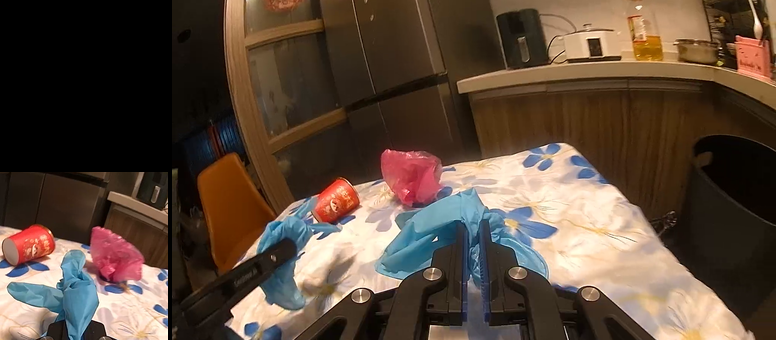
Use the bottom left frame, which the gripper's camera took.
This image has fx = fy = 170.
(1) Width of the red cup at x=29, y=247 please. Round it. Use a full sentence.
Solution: A grasp on the red cup at x=29, y=247 requires a jaw opening of about 0.06 m.
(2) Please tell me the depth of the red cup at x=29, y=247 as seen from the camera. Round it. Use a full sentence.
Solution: Judging by eye, the red cup at x=29, y=247 is 0.28 m from the camera.
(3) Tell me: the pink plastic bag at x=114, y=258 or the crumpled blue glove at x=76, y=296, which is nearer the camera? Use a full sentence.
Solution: Comparing the pink plastic bag at x=114, y=258 with the crumpled blue glove at x=76, y=296, the nearer to the camera is the crumpled blue glove.
